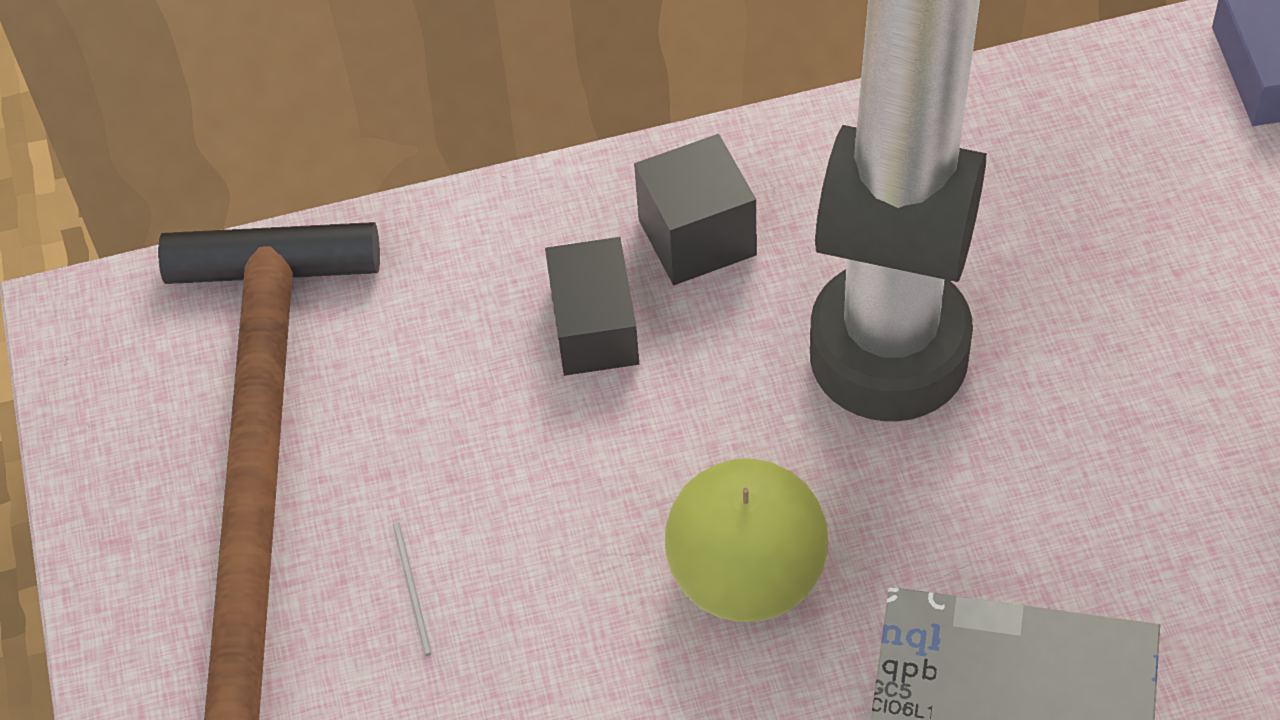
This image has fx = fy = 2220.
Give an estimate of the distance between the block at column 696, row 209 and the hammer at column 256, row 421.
9.5 in.

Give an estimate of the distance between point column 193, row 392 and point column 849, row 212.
14.0 in.

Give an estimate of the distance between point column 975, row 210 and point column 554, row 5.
26.4 in.

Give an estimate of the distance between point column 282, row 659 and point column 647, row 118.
31.7 in.

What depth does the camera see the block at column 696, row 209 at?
43.7 in.

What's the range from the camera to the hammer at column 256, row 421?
42.4 in.

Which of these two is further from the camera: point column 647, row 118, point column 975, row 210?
Point column 647, row 118.

